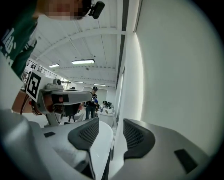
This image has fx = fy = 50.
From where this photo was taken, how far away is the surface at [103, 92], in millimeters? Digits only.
4784

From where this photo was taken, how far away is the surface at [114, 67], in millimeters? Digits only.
2529

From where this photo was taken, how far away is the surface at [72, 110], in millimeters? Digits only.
150

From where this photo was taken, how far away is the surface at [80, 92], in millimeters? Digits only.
130

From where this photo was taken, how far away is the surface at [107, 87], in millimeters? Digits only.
4762

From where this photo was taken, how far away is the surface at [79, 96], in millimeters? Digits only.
126

